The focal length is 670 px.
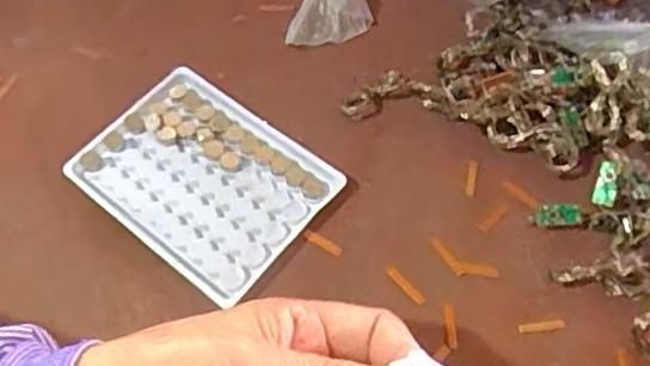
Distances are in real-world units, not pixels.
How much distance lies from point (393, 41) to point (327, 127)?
0.264 ft

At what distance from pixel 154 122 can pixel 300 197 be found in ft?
0.324

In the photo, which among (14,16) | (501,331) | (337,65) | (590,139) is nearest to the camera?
(501,331)

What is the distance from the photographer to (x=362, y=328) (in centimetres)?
26.3

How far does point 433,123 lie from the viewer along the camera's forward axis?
1.271 feet

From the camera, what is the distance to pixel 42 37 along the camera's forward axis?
1.434ft

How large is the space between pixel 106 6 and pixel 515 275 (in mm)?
317

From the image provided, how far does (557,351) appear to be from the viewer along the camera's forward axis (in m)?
0.315

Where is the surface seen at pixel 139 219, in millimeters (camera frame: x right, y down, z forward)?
(-99, 19, 358)

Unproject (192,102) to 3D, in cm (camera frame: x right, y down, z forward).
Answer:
(-7.8, -4.8, 39.7)

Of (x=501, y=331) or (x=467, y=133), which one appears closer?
(x=501, y=331)

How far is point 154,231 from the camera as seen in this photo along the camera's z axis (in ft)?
1.158

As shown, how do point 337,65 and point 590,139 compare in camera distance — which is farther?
point 337,65

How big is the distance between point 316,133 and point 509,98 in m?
0.108

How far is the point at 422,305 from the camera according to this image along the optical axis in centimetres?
33.2

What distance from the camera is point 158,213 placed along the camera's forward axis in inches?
14.10

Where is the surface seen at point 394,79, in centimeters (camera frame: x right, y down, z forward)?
(4.1, -6.1, 39.4)

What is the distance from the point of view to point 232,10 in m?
0.443

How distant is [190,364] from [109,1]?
316 millimetres

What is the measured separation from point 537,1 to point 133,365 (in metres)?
0.334

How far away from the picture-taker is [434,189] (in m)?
0.364

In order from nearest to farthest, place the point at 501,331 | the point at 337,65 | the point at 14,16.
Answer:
the point at 501,331, the point at 337,65, the point at 14,16

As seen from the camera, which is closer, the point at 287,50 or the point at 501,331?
the point at 501,331
